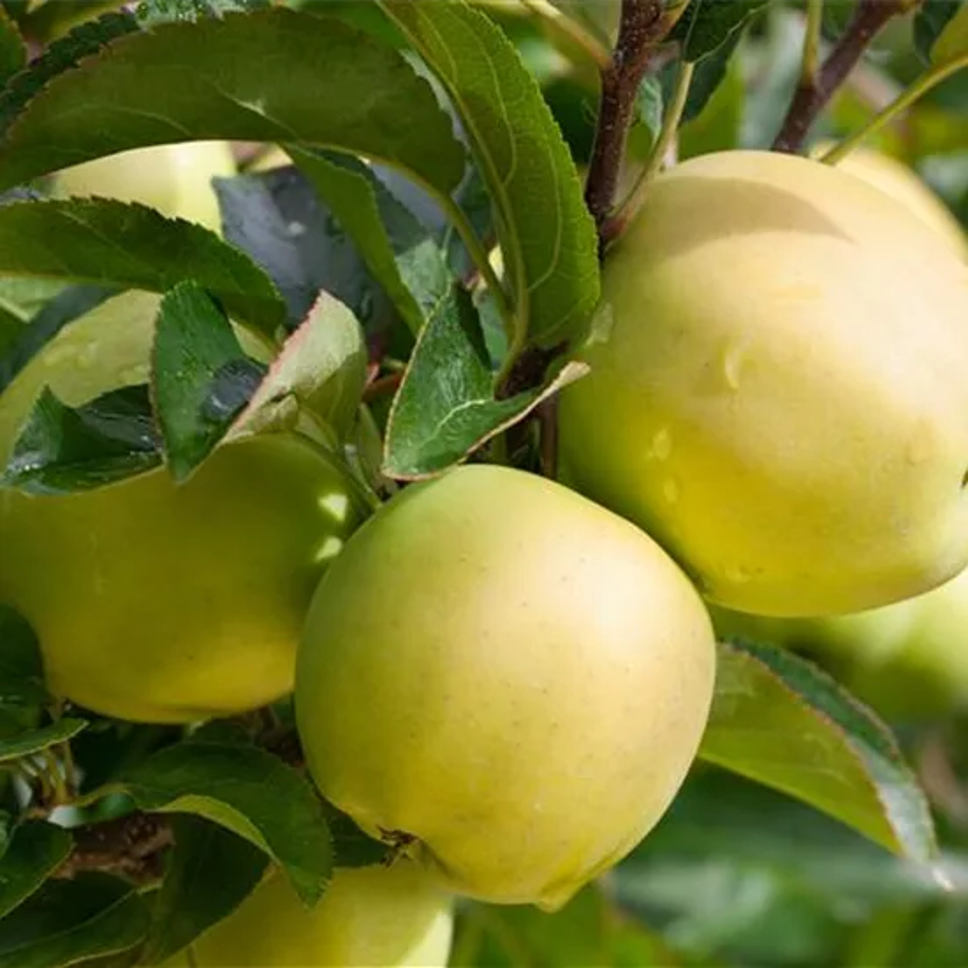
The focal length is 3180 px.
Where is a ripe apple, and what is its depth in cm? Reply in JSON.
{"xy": [504, 683], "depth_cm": 50.7}
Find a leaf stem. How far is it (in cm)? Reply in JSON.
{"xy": [655, 150], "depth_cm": 55.1}
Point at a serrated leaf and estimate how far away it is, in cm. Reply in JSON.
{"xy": [815, 747], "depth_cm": 60.5}
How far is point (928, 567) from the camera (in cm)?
54.1
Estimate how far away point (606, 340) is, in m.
0.540
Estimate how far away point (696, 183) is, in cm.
55.1
